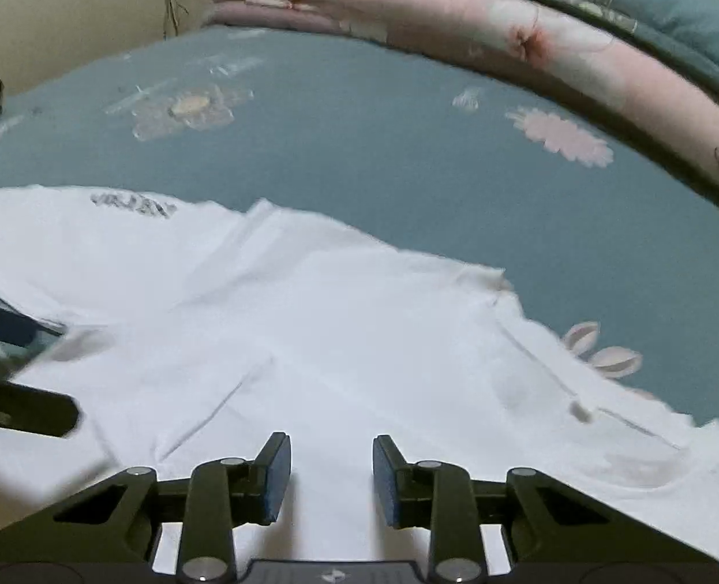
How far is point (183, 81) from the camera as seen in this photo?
57.3cm

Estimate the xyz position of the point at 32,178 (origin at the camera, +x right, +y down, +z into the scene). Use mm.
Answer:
(-365, -143, 372)

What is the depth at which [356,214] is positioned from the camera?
31.3cm

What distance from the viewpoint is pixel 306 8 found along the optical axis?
0.842 m

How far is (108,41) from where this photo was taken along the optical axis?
124.5cm

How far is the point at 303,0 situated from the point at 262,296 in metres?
0.921

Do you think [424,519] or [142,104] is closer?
[424,519]

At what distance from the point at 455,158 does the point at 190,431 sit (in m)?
0.334

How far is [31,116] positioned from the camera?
554 millimetres

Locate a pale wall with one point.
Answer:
(59, 2)

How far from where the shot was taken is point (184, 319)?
0.230m

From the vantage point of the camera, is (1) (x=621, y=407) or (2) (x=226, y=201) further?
(2) (x=226, y=201)

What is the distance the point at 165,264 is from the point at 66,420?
143 millimetres

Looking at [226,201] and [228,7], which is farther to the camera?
[228,7]

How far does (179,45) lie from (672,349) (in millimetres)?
1051

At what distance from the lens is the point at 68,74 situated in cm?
77.3

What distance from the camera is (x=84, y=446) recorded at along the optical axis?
0.556 ft

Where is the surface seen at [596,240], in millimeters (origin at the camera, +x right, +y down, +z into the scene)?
(196, -48, 317)
